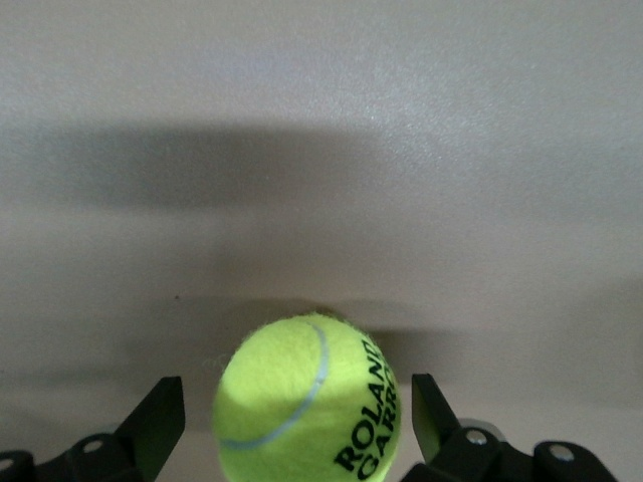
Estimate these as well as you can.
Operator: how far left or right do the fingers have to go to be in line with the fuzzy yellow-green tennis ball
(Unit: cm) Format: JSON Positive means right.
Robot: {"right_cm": 0.5}
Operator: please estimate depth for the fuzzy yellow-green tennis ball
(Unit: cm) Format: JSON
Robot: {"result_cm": 11.1}
